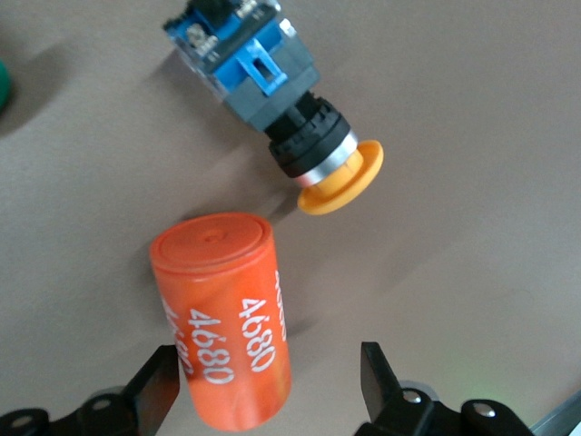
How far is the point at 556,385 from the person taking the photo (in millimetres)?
290

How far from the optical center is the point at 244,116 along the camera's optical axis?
0.359 feet

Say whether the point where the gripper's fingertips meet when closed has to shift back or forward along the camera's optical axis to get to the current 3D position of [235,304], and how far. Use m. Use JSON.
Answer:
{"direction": "back", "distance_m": 0.046}

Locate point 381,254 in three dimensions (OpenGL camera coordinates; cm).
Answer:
(4.6, -1.7, -18.5)

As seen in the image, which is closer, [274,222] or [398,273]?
[274,222]

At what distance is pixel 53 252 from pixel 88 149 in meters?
0.04

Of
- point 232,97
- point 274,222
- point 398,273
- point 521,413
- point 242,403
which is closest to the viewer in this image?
point 232,97

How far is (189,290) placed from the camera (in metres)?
0.11

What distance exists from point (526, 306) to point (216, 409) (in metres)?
0.22

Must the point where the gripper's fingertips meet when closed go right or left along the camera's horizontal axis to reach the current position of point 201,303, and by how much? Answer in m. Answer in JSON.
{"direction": "left", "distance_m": 0.020}

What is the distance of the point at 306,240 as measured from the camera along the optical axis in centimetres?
16.9

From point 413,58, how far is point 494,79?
0.05 m

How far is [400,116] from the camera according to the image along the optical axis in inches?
6.28

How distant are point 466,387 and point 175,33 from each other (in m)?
0.28

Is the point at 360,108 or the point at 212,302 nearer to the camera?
the point at 212,302

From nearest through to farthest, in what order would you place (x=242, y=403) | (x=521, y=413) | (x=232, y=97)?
(x=232, y=97) → (x=242, y=403) → (x=521, y=413)

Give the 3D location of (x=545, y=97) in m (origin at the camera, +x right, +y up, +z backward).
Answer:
(0.130, 0.064, -0.180)

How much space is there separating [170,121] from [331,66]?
6.8 cm

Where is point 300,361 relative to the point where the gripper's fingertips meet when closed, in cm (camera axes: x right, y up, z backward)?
(1.4, -1.6, -3.1)

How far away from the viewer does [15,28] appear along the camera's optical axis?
109 millimetres

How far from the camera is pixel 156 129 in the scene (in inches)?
5.17

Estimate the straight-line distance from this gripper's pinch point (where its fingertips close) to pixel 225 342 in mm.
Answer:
49

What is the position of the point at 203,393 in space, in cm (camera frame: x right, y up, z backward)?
(-3.4, -6.6, -13.4)

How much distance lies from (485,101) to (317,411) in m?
0.20

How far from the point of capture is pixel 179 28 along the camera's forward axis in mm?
101

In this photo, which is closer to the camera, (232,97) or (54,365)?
(232,97)

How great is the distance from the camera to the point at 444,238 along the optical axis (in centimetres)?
19.4
